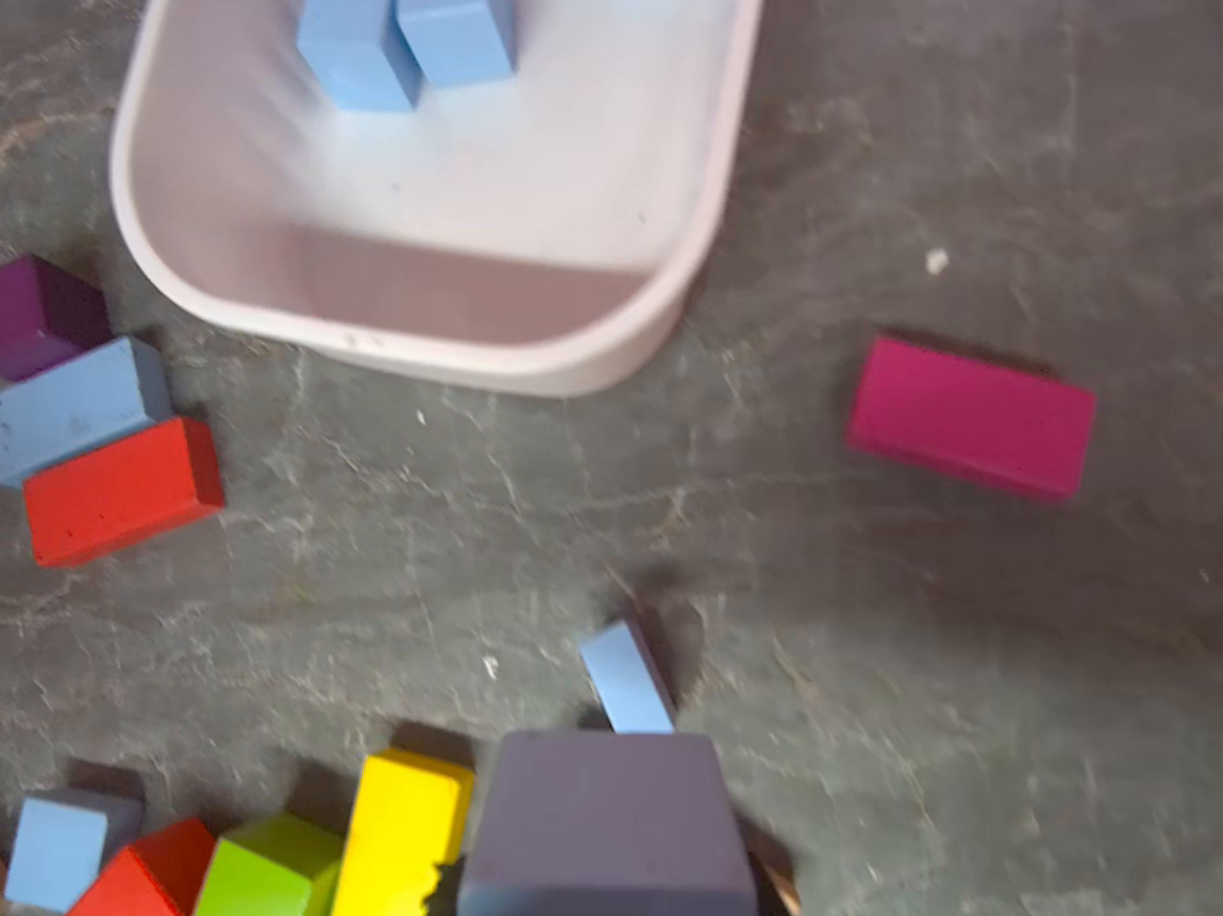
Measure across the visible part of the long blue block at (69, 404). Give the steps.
Physical size ≈ 3.0 cm
Edge pixels: (53, 368), (90, 450)
Size in pixels = √((90 − 53)² + (450 − 368)²) = 90 px
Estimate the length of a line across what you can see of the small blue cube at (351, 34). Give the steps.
Physical size ≈ 3.3 cm
Edge pixels: (297, 34), (402, 34)
Size in pixels = 402 − 297 = 105 px
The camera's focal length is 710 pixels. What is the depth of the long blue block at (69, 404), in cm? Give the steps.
Distance = focal length × physical size ÷ size in pixels = 710 × 3.0 ÷ 90 = 23.7 cm
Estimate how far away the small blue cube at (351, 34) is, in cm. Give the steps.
Distance = focal length × physical size ÷ size in pixels = 710 × 3.3 ÷ 105 = 22.3 cm
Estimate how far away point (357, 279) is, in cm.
24.5
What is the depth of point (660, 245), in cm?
22.9
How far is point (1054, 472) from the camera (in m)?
0.193
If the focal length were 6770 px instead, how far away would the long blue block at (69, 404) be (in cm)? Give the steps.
Distance = focal length × physical size ÷ size in pixels = 6770 × 3.0 ÷ 90 = 225.7 cm
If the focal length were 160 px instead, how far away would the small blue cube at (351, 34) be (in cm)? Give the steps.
Distance = focal length × physical size ÷ size in pixels = 160 × 3.3 ÷ 105 = 5.0 cm
